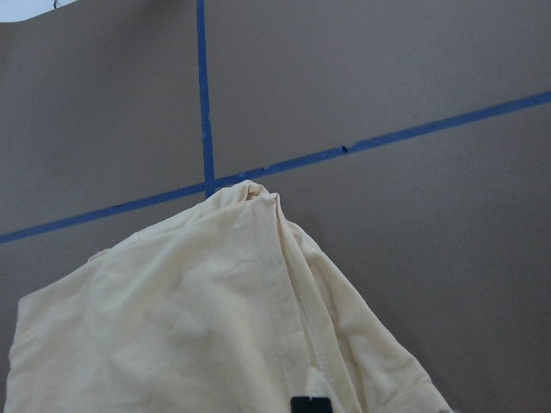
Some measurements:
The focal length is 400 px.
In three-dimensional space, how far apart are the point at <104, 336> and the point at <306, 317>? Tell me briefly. Just about 155 mm.
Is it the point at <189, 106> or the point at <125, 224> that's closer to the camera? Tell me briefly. The point at <125, 224> is nearer the lens.
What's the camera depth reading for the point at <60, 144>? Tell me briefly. That's 454 mm.
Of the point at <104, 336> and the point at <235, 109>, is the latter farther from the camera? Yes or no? Yes
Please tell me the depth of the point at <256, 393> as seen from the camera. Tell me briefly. It's 258 mm away.
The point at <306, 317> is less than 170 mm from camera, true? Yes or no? No
